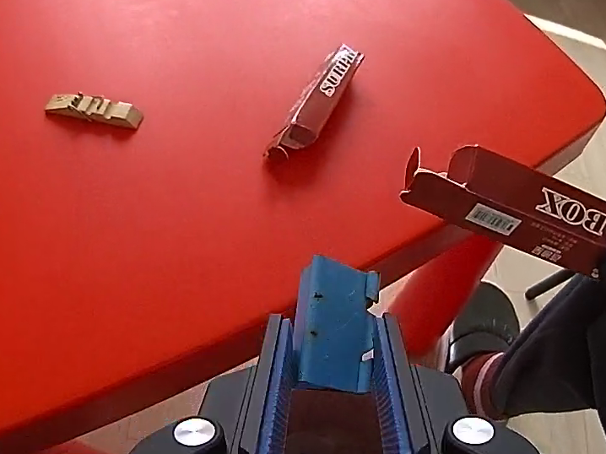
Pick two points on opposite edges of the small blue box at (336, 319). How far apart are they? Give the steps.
True size ~ 3.1 cm
Opposite edges: (328, 389), (343, 265)
Size in pixels = sqrt((343 - 328)**2 + (389 - 265)**2) = 125 px
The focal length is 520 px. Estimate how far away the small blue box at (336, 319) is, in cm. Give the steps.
Depth = focal length * true size / size in pixels = 520 * 3.1 / 125 = 12.9 cm
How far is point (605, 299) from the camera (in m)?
0.335
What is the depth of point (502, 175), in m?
0.151
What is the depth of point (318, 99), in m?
0.271
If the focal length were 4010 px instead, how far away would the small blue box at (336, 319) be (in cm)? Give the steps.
Depth = focal length * true size / size in pixels = 4010 * 3.1 / 125 = 99.4 cm
